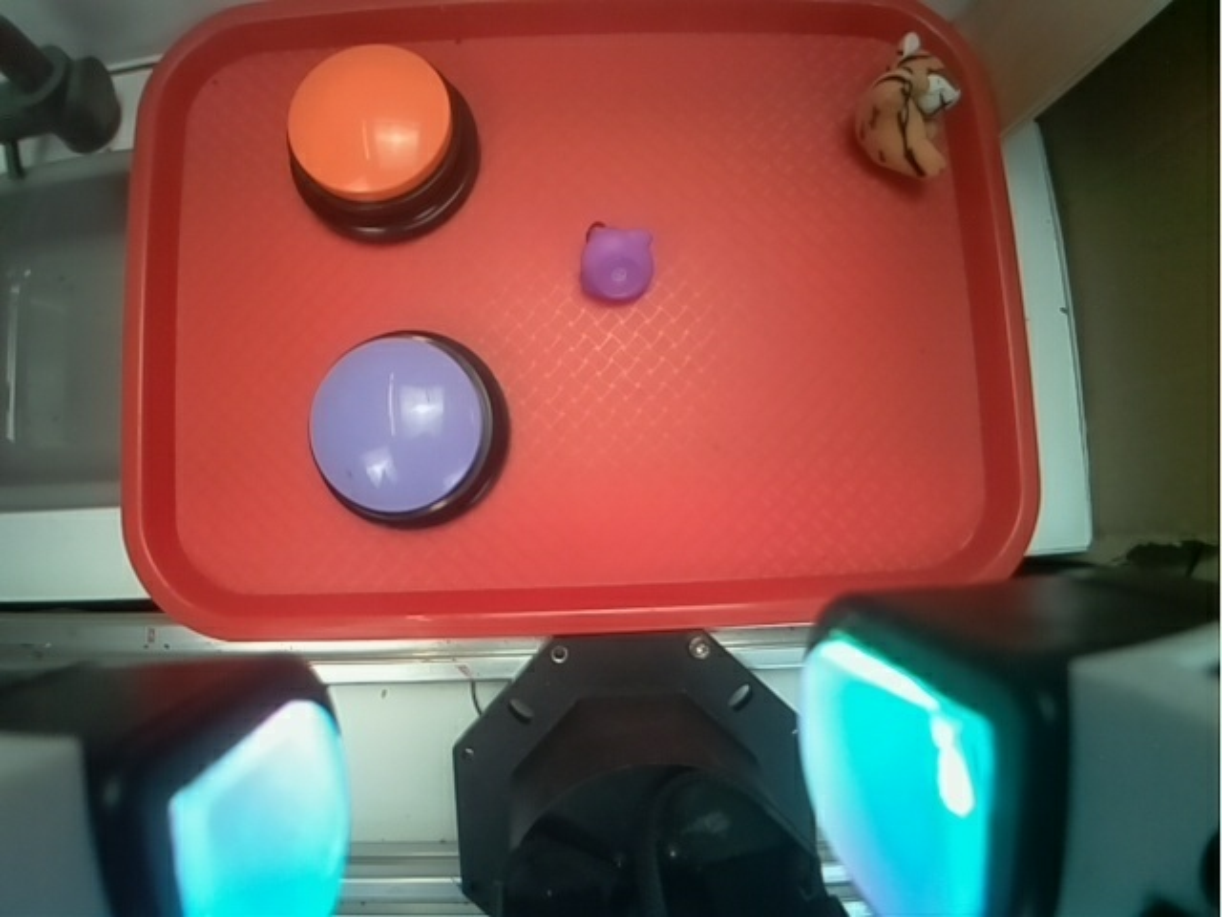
The answer for where the orange domed button is vertically in the image relative to the small purple toy is up.
Left/right direction to push the small purple toy to the orange domed button: left.
